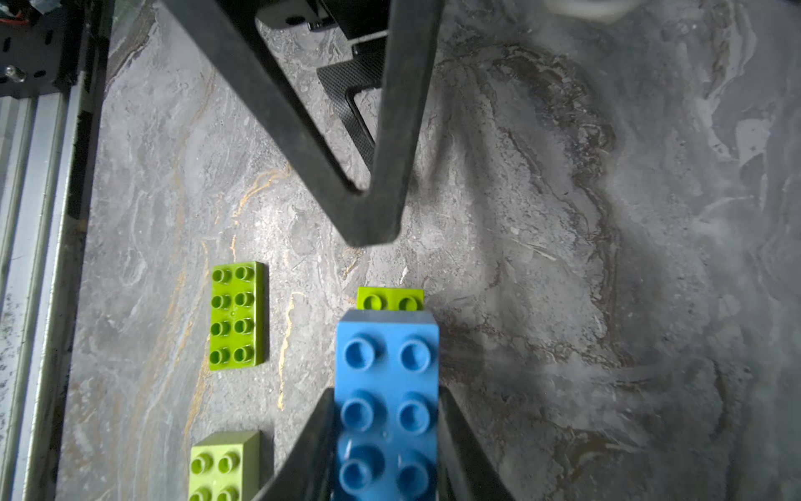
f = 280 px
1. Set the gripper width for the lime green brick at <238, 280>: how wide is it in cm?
About 3.5cm
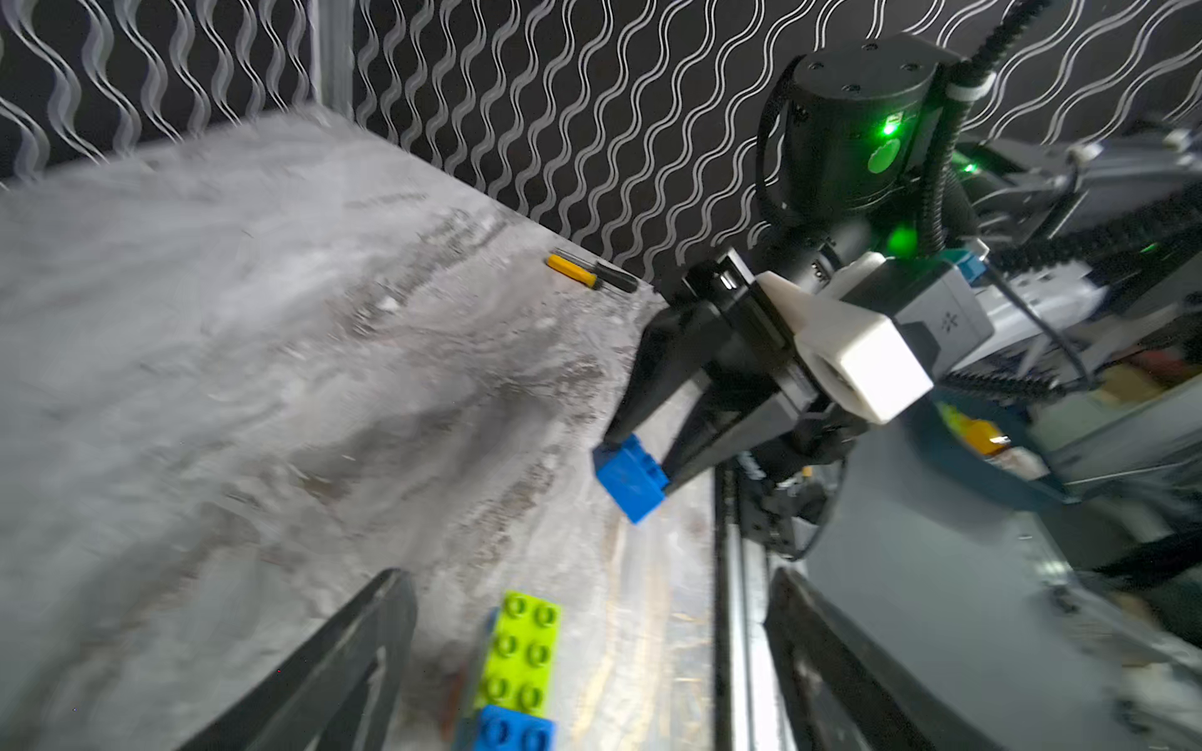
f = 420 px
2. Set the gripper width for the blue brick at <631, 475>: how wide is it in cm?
About 3.6cm
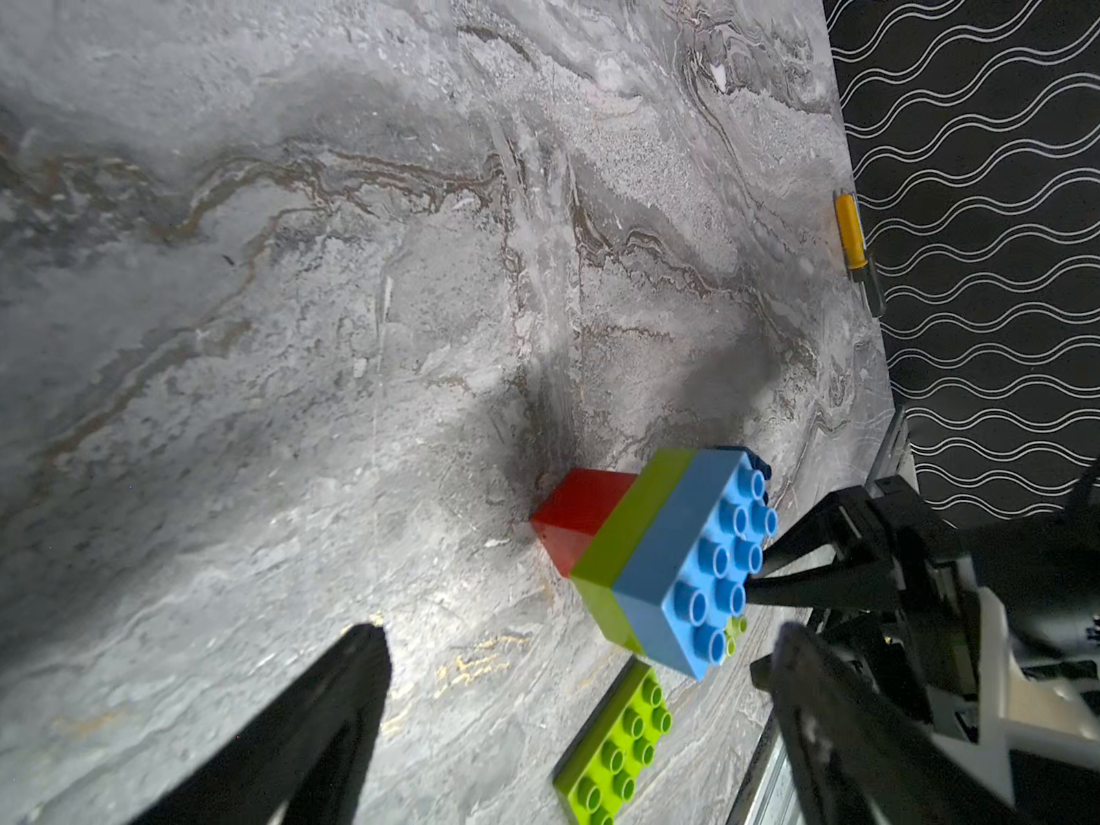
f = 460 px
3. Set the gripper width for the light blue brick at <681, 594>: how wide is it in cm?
About 3.8cm
